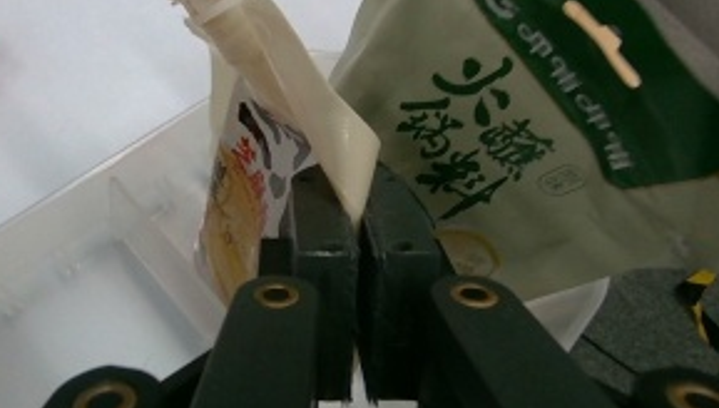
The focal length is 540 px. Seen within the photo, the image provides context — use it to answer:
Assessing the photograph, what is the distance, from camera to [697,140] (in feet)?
0.40

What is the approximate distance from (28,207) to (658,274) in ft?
3.90

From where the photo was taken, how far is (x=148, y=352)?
21.5 cm

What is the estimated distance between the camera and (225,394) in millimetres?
53

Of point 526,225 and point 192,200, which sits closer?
point 526,225

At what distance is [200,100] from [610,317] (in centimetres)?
101.7

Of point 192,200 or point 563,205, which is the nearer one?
point 563,205

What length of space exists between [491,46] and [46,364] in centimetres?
19.8

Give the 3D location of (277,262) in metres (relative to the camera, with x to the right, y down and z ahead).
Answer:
(-0.013, 0.009, 0.087)

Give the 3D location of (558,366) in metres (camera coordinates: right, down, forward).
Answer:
(0.021, 0.017, 0.062)

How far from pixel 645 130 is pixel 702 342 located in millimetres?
1186

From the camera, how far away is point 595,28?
0.404 feet

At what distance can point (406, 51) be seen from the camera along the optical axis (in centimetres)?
17.9

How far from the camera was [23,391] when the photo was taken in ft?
0.64

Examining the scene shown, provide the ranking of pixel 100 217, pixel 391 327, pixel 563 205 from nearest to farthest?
1. pixel 391 327
2. pixel 563 205
3. pixel 100 217

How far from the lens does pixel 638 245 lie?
165mm

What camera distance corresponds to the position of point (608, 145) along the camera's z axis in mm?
149

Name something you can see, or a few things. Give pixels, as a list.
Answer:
- clear plastic bin [18, 371]
- cream spout pouch [250, 143]
